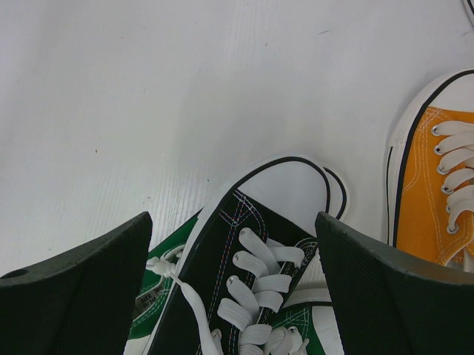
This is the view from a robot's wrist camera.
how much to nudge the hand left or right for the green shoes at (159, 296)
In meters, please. Close to 0.06 meters to the left.
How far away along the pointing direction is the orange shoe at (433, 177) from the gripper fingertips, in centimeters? 7 centimeters ahead.
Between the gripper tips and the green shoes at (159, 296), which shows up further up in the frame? In the frame, the gripper tips appear further up.
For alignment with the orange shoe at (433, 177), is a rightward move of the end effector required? yes
